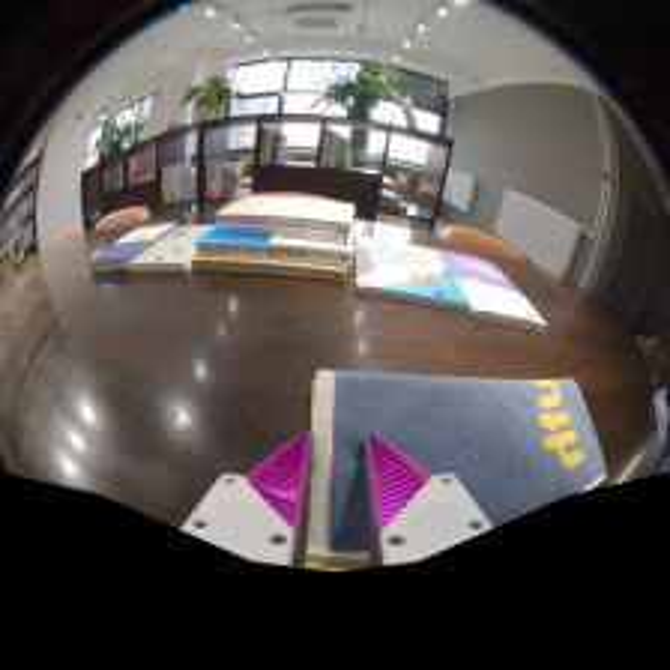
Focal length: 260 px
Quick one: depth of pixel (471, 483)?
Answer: 16.4 centimeters
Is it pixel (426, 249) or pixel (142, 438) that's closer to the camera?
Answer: Pixel (142, 438)
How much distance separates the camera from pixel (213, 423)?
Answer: 19.7 centimeters
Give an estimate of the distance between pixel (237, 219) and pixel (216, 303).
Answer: 16.2 centimeters
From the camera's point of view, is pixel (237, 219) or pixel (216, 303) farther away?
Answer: Pixel (237, 219)
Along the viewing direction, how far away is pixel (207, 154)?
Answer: 122.8 centimeters
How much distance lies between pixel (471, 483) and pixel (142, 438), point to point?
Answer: 28.0 centimeters
